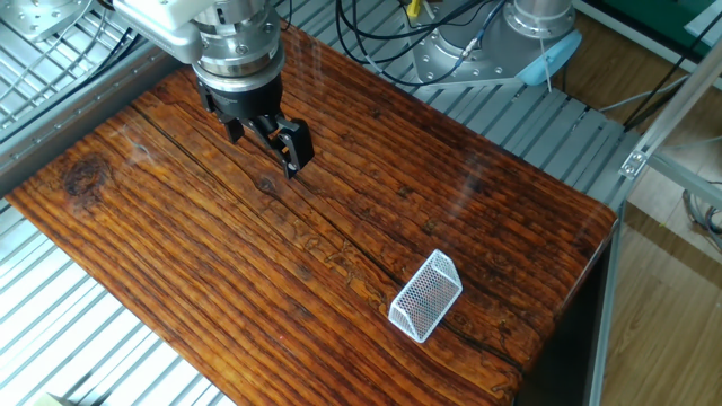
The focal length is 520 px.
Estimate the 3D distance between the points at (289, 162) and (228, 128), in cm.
10.0
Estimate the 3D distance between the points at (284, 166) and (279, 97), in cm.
9.3
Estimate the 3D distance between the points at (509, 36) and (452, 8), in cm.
13.2
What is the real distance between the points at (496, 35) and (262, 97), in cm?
53.6
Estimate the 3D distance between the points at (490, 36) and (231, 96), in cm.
56.2
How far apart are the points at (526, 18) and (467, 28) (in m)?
0.139
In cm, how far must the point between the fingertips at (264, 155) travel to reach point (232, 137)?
4.6
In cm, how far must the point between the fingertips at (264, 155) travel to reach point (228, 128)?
5.4
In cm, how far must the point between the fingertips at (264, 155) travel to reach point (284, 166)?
5.7
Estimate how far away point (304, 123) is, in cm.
54.6
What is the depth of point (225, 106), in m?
0.523
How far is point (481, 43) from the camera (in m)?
0.930
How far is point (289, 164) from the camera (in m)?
0.601
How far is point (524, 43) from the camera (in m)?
0.847
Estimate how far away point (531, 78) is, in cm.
88.1
